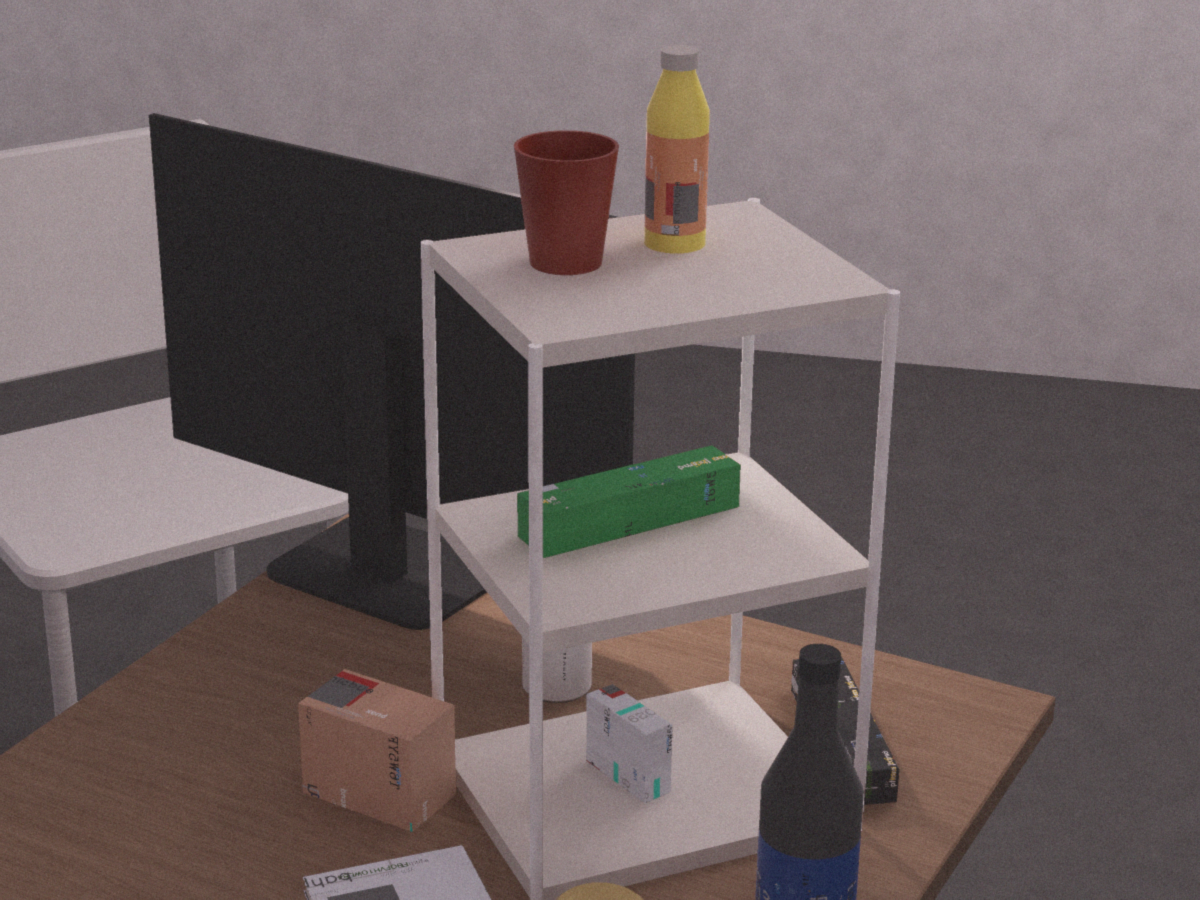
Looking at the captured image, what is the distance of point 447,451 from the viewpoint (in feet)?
7.334

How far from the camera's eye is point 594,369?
6.869 ft

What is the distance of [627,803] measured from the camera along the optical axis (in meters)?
1.932

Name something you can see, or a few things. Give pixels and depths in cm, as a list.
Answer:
- bottle (811, 797): 161.9 cm
- box (629, 743): 192.6 cm

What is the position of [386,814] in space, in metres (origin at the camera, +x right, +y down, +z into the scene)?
(-0.184, 0.314, 1.928)

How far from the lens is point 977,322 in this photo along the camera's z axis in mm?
4401

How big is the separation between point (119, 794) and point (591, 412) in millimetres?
555

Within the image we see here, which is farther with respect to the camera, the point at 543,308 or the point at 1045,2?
the point at 1045,2

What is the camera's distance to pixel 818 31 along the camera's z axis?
4228mm

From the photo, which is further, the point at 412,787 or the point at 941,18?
the point at 941,18

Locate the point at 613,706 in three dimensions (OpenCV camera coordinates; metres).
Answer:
(0.012, 0.223, 1.943)

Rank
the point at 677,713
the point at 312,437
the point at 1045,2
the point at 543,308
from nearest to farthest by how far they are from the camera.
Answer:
the point at 543,308 → the point at 677,713 → the point at 312,437 → the point at 1045,2

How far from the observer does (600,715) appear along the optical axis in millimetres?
1953

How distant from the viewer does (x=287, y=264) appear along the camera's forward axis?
226.8cm

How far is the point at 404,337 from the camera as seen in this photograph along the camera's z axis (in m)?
2.214

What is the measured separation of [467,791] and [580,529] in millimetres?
280

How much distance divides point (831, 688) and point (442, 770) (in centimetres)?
46.6

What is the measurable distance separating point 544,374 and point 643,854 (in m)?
0.496
